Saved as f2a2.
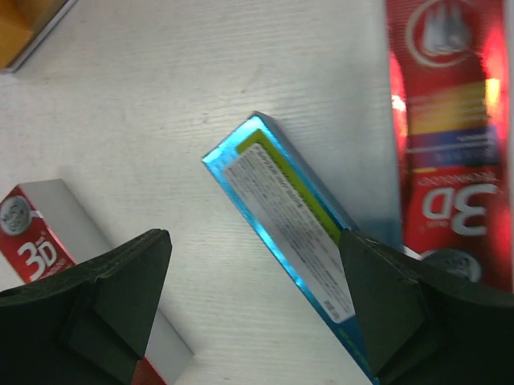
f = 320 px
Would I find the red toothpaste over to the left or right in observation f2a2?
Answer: right
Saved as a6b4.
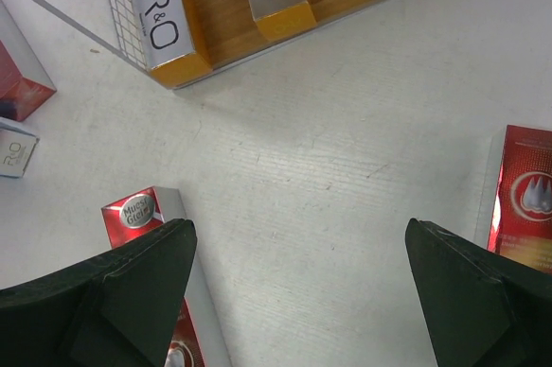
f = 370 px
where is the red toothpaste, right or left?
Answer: right
